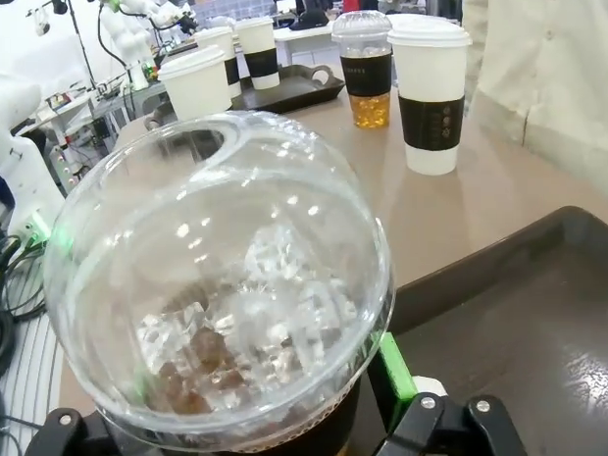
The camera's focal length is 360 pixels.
What's the camera-distance offset of the surface at (x=243, y=28) beyond the surface at (x=373, y=26)?
a. 403 mm
b. 632 mm
c. 257 mm
d. 164 mm
c.
I need the depth offset of the surface at (x=415, y=141) relative to the surface at (x=429, y=389), please.
a. 73 mm
b. 143 mm
c. 37 mm
d. 282 mm
d.
Say the depth of the surface at (x=567, y=200).
a. 439 mm
b. 312 mm
b.
